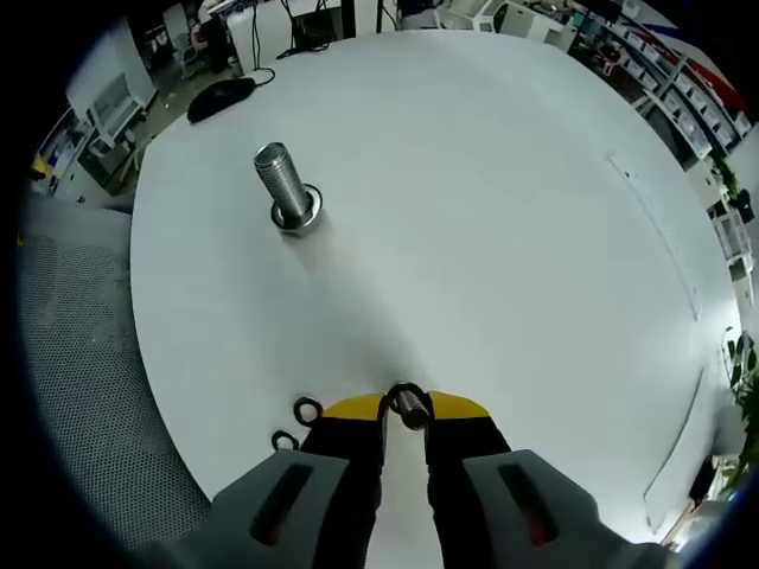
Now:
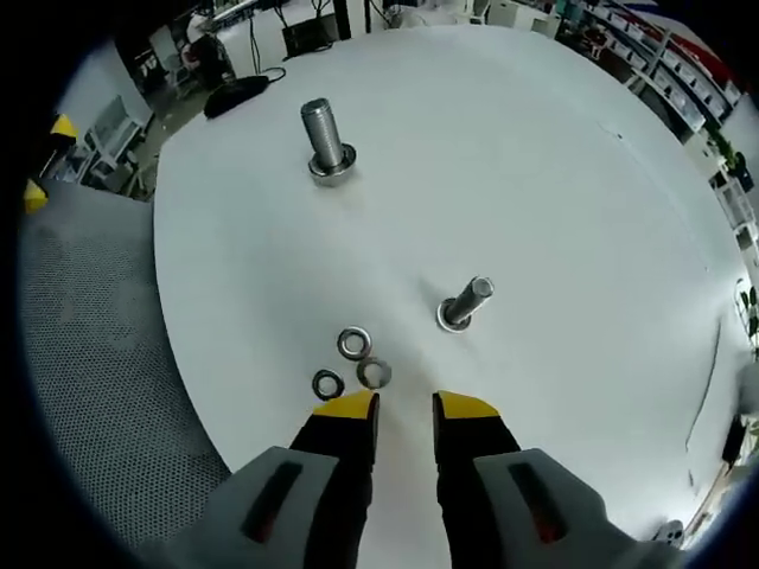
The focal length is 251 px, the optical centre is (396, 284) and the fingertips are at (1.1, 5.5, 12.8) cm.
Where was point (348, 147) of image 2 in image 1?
[314, 190]
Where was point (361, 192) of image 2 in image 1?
[330, 241]
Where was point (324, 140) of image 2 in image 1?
[284, 190]
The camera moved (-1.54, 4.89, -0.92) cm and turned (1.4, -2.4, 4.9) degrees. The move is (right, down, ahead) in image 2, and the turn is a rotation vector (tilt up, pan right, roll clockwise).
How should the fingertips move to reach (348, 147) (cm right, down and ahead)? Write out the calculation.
Match in image 1: (314, 190)
Lens distortion: too large to triangulate
Depth ≈ 16.6 cm
Right of the camera ≈ -3.6 cm
Down from the camera ≈ -10.3 cm
Offset = (right, down, depth) − fingertips = (-3.6, -10.3, 16.6) − (1.1, 5.5, 12.8) = (-4.7, -15.8, 3.8) cm
Between the fingers? no
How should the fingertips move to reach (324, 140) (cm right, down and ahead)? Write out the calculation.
Match in image 1: (284, 190)
Lens distortion: too large to triangulate
Depth ≈ 13.8 cm
Right of the camera ≈ -4.6 cm
Down from the camera ≈ -9.3 cm
Offset = (right, down, depth) − fingertips = (-4.6, -9.3, 13.8) − (1.1, 5.5, 12.8) = (-5.7, -14.8, 1.0) cm
Between the fingers? no
